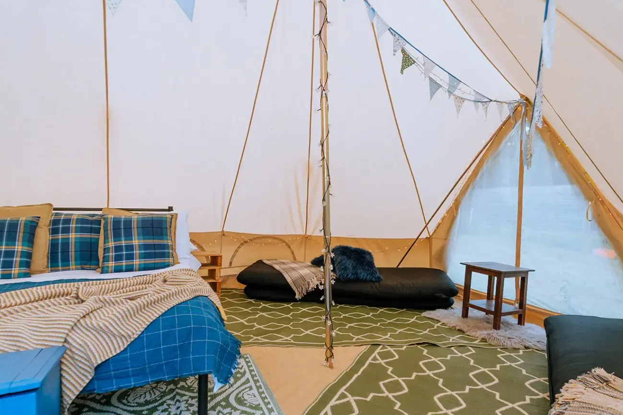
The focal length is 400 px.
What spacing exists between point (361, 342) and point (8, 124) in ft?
10.3

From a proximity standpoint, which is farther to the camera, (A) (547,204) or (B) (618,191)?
(A) (547,204)

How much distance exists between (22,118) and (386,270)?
11.4 ft

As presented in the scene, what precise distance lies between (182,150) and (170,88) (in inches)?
22.4

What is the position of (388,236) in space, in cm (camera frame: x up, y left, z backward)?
(-35, -93, -472)

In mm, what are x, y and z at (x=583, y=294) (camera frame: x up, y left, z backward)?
(-711, -2213, -3110)

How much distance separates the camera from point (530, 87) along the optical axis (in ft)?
9.49

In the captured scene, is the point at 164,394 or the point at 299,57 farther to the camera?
the point at 299,57

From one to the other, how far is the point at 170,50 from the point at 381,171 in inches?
88.7

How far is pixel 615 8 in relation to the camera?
127cm

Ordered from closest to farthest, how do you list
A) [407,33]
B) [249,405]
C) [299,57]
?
[249,405] → [407,33] → [299,57]

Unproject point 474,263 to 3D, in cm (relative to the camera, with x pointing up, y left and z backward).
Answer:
(-51, -148, -353)

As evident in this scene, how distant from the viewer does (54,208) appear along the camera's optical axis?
347 cm

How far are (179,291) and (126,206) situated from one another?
2152 mm

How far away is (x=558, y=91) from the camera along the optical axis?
2.21m

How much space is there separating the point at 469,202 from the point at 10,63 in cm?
413

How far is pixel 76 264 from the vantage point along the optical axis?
2911mm

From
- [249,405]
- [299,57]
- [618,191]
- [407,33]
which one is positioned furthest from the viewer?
[299,57]

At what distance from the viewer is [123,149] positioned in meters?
3.65

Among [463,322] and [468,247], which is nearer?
[463,322]

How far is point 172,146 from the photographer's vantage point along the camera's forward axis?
378 centimetres

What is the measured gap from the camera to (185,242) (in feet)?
11.4

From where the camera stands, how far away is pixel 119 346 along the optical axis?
165cm
